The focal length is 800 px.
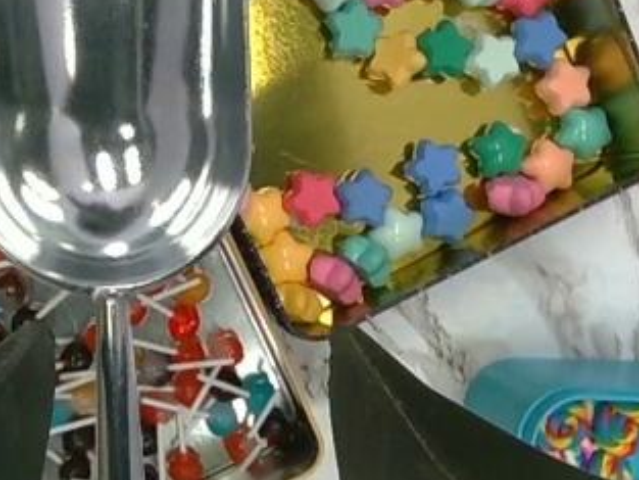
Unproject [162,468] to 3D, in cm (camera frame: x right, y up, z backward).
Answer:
(-6.5, -9.4, -32.6)

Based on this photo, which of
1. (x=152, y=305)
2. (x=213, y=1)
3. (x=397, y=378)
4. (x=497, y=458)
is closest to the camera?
(x=497, y=458)

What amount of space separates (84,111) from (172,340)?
0.184 m

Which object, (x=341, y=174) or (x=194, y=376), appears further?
(x=341, y=174)

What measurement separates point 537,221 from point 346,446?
21.4 centimetres

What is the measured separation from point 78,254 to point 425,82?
0.757ft

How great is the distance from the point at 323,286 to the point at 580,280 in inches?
5.01

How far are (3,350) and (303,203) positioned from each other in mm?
208

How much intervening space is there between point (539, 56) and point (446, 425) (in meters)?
0.279

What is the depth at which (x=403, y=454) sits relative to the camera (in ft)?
0.301

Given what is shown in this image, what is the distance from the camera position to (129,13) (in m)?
0.156

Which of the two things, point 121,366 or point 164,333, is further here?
point 164,333

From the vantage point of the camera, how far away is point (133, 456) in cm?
16.1

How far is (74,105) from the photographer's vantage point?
156 mm

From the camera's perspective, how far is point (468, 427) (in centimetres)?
9.7

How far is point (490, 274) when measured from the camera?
36.9 centimetres

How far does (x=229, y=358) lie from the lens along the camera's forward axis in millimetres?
333

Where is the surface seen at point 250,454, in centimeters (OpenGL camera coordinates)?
(-2.9, -8.9, -33.2)

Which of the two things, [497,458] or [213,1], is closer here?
[497,458]

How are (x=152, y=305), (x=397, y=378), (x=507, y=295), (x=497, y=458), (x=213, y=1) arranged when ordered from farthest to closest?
1. (x=507, y=295)
2. (x=152, y=305)
3. (x=213, y=1)
4. (x=397, y=378)
5. (x=497, y=458)

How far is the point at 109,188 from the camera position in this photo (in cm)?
16.0

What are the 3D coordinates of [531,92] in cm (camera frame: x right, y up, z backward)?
(9.3, 6.5, -36.8)

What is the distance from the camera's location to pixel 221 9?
15.8cm
